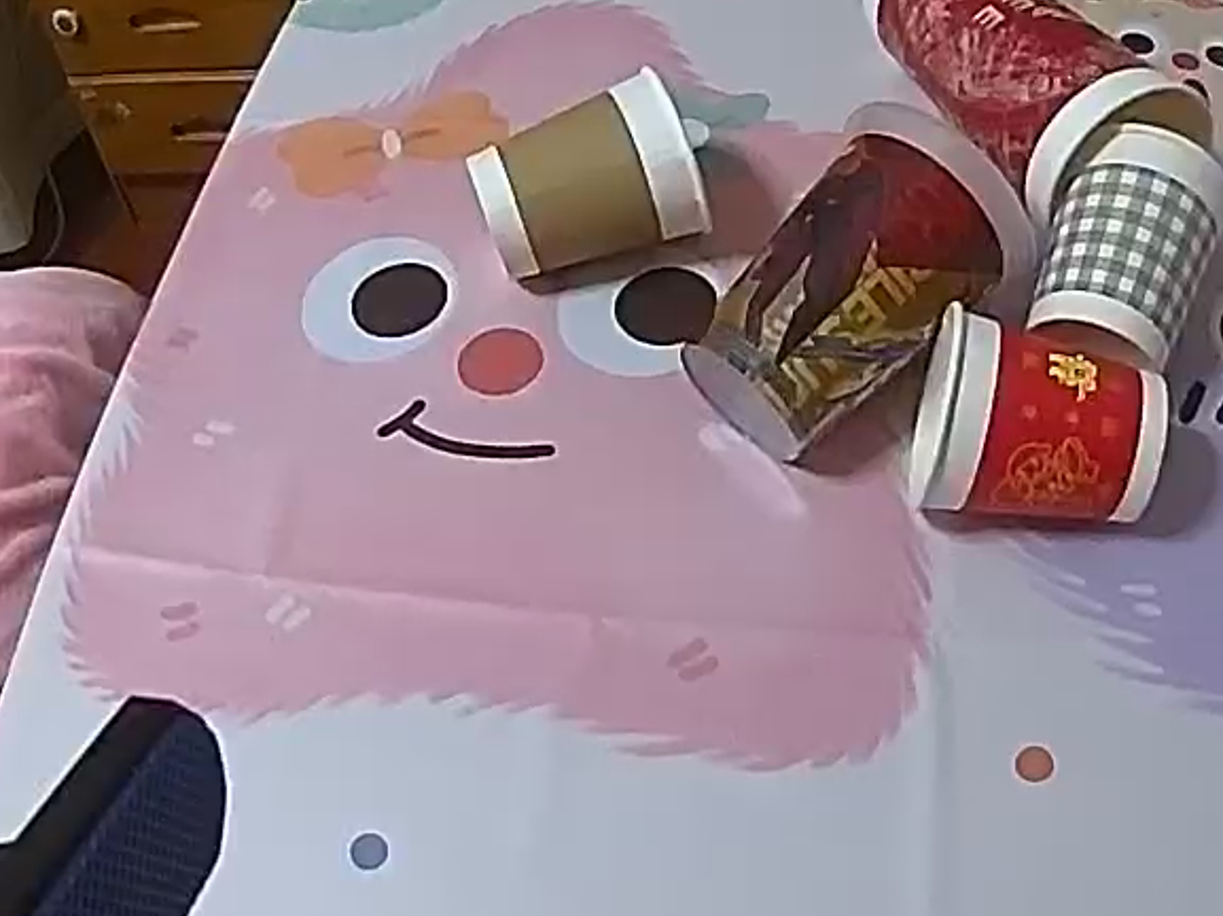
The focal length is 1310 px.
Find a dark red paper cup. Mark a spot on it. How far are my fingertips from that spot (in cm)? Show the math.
Where the fingertips would meet: pixel (746, 676), depth: about 13.1 cm
Dark red paper cup: pixel (1033, 429), depth: about 47.6 cm
Forward = object depth - fingertip depth = 47.6 - 13.1 = 34.5 cm
Right of the fingertips: about 10.6 cm
Down from the fingertips: about 0.0 cm
Total distance = sqrt(forward^2 + right^2 + down^2) = sqrt(34.5^2 + 10.6^2 + 0.0^2) = 36.1 cm
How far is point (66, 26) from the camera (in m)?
1.48
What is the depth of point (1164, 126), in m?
0.56
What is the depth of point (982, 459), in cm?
47.8
